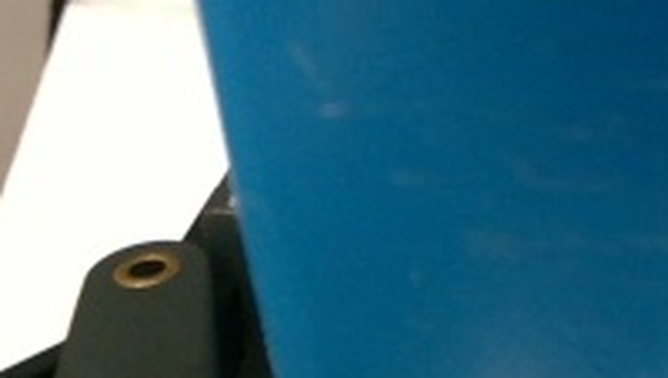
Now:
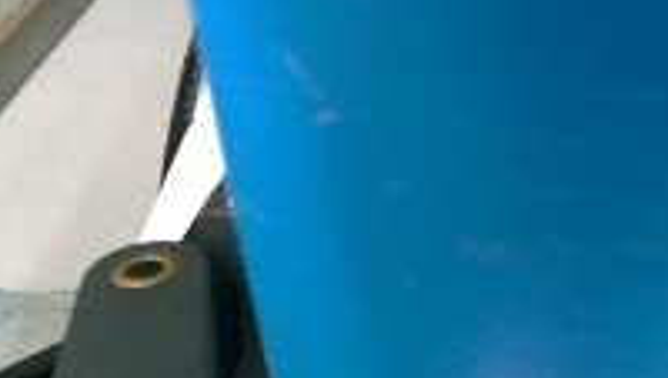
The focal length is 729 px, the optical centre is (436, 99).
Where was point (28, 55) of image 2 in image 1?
out of view
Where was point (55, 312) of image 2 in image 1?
out of view
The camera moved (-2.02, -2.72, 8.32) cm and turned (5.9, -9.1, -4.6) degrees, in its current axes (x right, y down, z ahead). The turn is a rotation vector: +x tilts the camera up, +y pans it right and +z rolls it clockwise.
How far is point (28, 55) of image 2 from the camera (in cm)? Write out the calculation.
Same point in image 1: out of view, so can't triangulate
Depth ~ 155.5 cm
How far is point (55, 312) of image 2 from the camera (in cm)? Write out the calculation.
Same point in image 1: out of view, so can't triangulate
Depth ~ 42.8 cm
